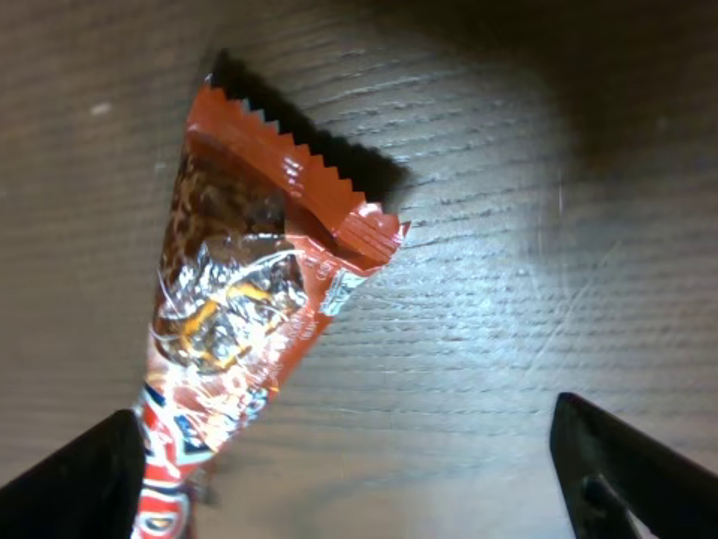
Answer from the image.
What's the z-distance of pixel <226, 342> from the camera? A rough figure will do.
The estimated depth of pixel <226, 342> from the camera is 110 mm.
Guess how far pixel <506, 289> is from the lens. A rough figure will do.
The picture puts pixel <506, 289> at a depth of 118 mm.
depth of pixel <579, 77>
A rough figure will do.
The camera's distance to pixel <579, 77> comes out to 91 mm.
distance from camera to pixel <267, 382>? A rough figure will do.
The camera's distance to pixel <267, 382> comes out to 117 mm.
Which has the larger depth value, pixel <593, 391> or pixel <567, 467>?
Comparing pixel <593, 391> with pixel <567, 467>, the object at greater depth is pixel <593, 391>.
For this image, determine the depth of pixel <181, 51>. A rough figure will do.
The picture puts pixel <181, 51> at a depth of 99 mm.
Find the real distance, not the image one, between pixel <506, 289> and pixel <226, 342>. A rough figure will do.
distance from pixel <506, 289> to pixel <226, 342> is roughly 67 mm
